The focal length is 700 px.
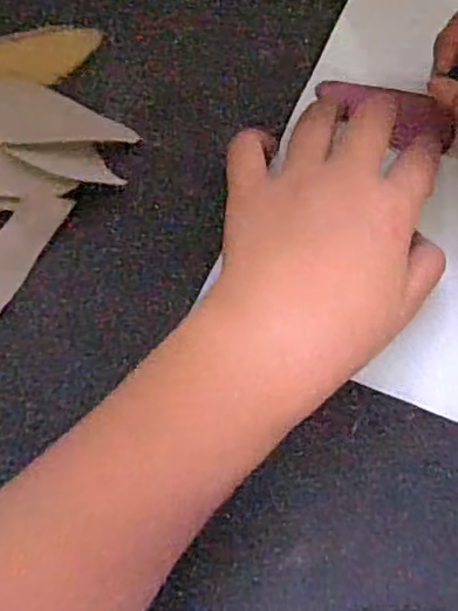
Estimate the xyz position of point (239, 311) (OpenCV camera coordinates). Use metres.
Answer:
(0.004, 0.002, 0.260)

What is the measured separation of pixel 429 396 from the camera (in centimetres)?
33.1

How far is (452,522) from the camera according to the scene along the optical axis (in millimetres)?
334

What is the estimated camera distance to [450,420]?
33.0 cm

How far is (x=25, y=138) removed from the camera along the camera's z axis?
1.088 feet

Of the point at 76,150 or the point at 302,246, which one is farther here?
the point at 76,150

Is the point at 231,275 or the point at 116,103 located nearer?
the point at 231,275

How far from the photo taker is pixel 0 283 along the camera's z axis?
338mm

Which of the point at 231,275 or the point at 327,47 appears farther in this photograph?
the point at 327,47

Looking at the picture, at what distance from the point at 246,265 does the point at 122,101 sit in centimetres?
12.6

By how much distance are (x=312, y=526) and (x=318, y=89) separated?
20.7cm

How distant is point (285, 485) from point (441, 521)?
74mm

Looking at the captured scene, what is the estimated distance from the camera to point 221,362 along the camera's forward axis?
261 mm

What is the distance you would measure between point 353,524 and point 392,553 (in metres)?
0.022

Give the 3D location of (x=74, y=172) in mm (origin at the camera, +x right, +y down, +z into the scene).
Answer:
(-70, -62, 331)

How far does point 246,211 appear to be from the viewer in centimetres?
27.5

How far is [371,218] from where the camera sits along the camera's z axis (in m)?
0.262

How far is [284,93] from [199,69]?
44 mm

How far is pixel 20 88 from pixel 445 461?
0.265 m

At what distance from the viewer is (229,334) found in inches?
10.28

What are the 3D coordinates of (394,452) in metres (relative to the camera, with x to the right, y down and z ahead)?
(0.080, 0.070, 0.345)
